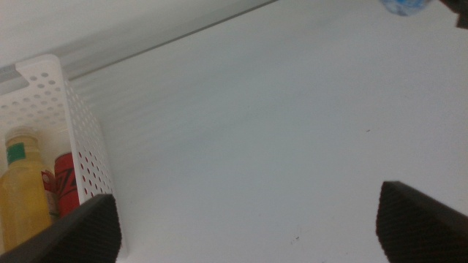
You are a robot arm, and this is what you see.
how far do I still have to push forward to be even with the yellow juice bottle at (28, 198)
0.256 m
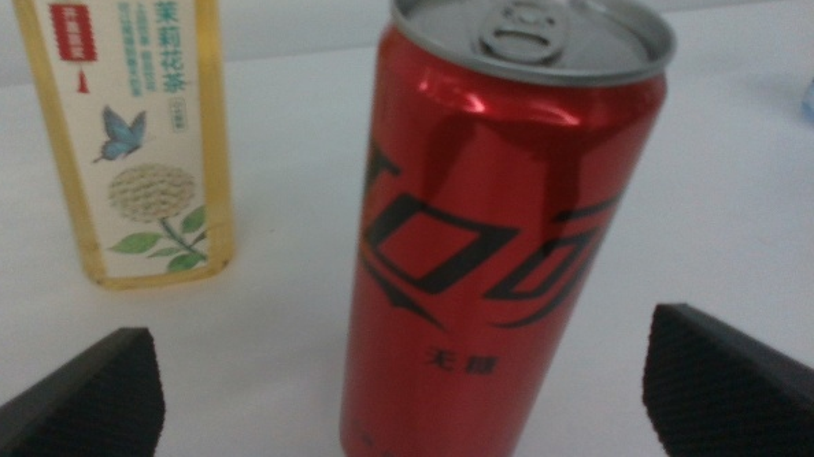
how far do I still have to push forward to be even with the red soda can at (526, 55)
0.011 m
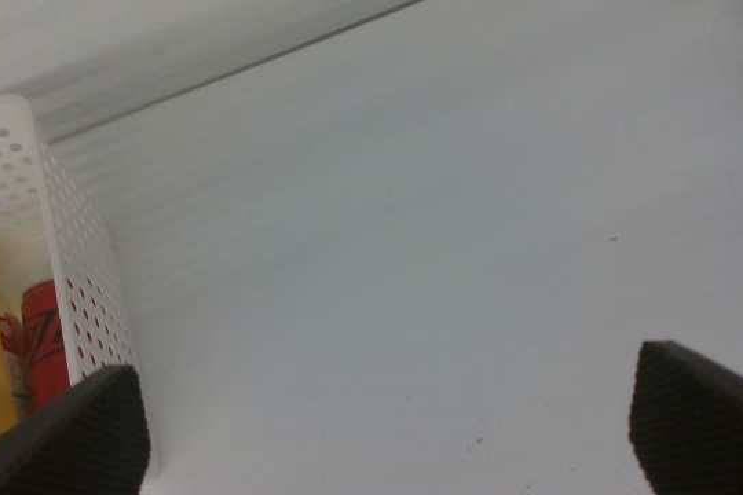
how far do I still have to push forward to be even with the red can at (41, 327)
0.270 m
